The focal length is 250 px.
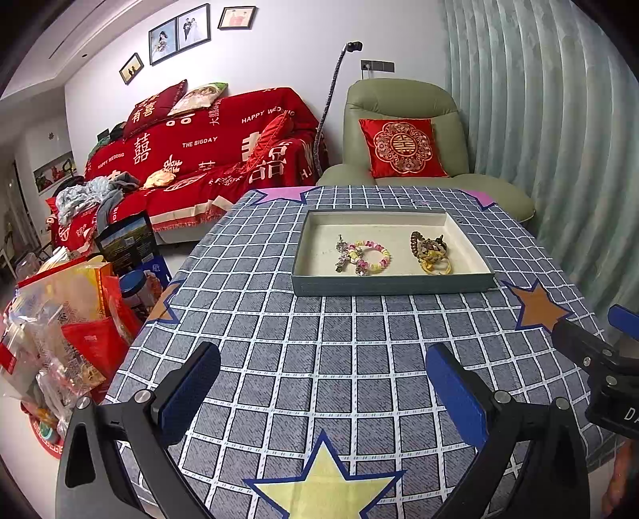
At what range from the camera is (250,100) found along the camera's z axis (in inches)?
54.13

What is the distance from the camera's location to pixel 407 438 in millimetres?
177

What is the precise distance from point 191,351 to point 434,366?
0.280 meters

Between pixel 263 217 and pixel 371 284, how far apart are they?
34.3 cm

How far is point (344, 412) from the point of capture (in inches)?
8.08

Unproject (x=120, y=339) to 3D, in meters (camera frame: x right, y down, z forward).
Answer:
(-0.377, 0.122, 0.332)

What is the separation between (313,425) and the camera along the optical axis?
19.6cm

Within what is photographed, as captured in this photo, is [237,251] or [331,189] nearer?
[237,251]

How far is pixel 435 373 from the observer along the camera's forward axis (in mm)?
87

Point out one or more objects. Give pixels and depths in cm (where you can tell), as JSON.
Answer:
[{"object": "red-covered sofa", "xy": [200, 160], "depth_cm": 151.8}, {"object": "table", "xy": [320, 339], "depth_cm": 27.6}, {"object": "green armchair", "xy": [397, 100], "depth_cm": 115.3}, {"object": "shallow grey box", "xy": [393, 286], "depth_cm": 31.3}, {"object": "curtain", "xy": [551, 140]}]

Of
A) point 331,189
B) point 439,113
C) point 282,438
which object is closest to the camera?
point 282,438

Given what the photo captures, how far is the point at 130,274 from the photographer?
1.615 ft

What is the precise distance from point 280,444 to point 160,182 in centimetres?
183.0

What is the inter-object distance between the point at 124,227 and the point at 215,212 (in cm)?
64.6

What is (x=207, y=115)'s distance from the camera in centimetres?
140.5

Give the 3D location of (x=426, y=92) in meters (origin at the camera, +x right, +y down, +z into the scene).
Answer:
(0.646, -1.124, 1.122)

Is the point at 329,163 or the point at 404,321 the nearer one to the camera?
the point at 404,321

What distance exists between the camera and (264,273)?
37.9 cm
